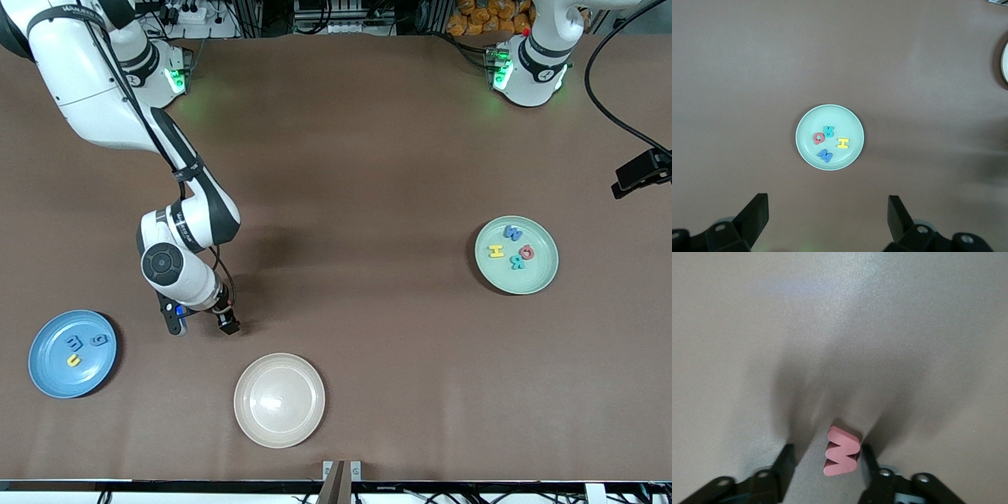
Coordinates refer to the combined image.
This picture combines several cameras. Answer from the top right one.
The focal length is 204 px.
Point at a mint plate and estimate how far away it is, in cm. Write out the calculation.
Position in the image: (812, 122)
Edges: (795, 137), (864, 137)
Size in the image = 864 - 795 = 69 px
Physical size ~ 20.2 cm
Depth = focal length * physical size / size in the image = 204 * 20.2 / 69 = 59.7 cm
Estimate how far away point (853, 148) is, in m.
0.625
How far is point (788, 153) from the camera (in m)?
0.626
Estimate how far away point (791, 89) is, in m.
0.590
